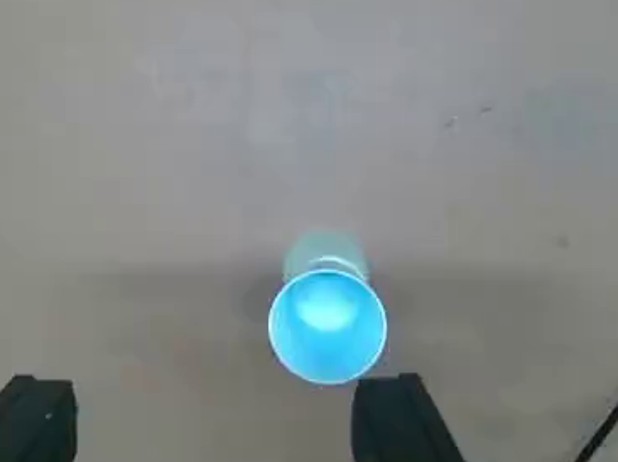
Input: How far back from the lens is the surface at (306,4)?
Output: The surface at (306,4) appears at a camera distance of 56.9 centimetres.
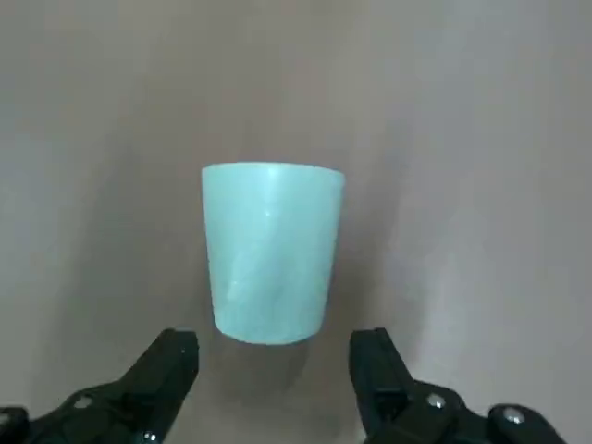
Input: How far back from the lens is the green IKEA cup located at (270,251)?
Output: The green IKEA cup located at (270,251) appears at a camera distance of 15.9 centimetres.
